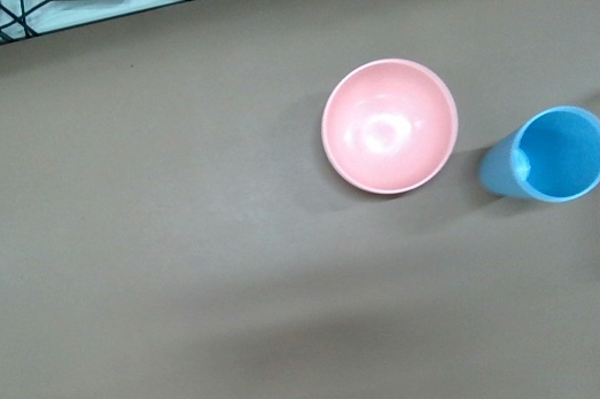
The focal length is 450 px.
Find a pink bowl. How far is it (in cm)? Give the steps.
Pixel: (390, 119)
Endpoints: (322, 126), (457, 126)
Size in pixels = 457 - 322 = 135 px
Actual size ≈ 13.6 cm
Distance = focal length * actual size / size in pixels = 450 * 13.6 / 135 = 45.3 cm
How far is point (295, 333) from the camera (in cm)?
52.8
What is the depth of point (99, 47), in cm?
52.1
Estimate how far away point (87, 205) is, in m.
0.535
